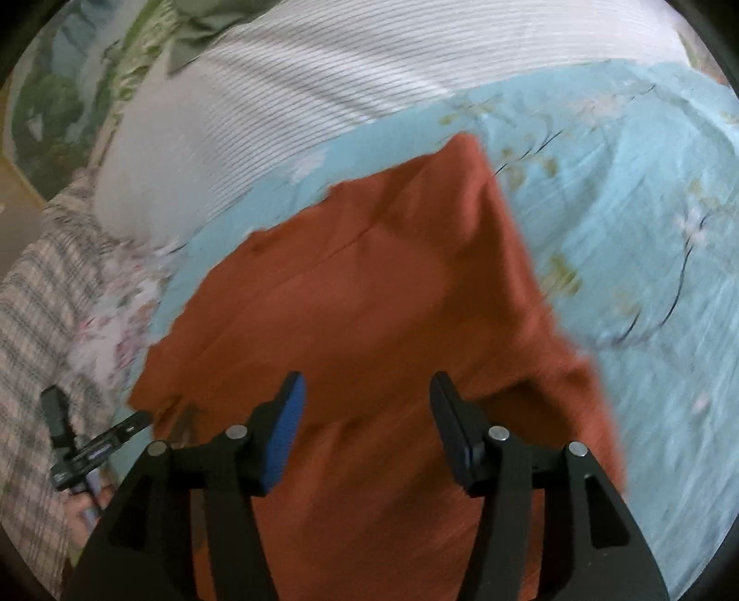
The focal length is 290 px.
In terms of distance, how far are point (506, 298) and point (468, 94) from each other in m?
0.296

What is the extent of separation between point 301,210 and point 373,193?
0.105m

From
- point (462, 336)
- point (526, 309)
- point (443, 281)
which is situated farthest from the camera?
point (443, 281)

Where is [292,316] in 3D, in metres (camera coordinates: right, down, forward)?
(-0.065, 0.012, 0.245)

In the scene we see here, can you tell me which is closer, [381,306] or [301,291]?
[381,306]

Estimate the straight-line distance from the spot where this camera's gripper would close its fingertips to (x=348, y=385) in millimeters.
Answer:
61

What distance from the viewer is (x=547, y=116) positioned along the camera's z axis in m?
0.180

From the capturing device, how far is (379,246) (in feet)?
0.734

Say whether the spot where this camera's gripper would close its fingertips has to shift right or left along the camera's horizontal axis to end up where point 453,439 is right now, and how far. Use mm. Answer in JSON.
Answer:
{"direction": "right", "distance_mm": 27}

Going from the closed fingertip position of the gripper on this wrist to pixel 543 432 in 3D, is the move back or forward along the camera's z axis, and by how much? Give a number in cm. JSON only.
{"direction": "back", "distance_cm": 3.4}

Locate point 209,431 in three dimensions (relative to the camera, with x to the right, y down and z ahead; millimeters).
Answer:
(-153, 127, 226)

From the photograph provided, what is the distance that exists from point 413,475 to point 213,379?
231 mm

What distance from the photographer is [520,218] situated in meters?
0.163

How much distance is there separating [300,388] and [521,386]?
3.83 inches

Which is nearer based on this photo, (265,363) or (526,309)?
(526,309)

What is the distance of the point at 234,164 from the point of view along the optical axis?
412 millimetres

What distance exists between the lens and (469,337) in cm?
14.7

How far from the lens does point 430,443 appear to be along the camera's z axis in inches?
5.06

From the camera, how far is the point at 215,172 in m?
0.421

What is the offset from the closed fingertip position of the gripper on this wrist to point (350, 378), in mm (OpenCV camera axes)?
(-11, 15, 58)

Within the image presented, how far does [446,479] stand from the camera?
0.111m

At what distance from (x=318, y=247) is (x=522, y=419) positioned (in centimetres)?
22.7

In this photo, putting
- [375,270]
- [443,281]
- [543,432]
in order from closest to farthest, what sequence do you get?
[543,432], [443,281], [375,270]

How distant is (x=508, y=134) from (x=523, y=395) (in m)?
0.222

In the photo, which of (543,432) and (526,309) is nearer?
(543,432)

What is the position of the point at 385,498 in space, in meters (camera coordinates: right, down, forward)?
(0.011, 0.102, 0.121)

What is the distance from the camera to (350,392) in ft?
0.596
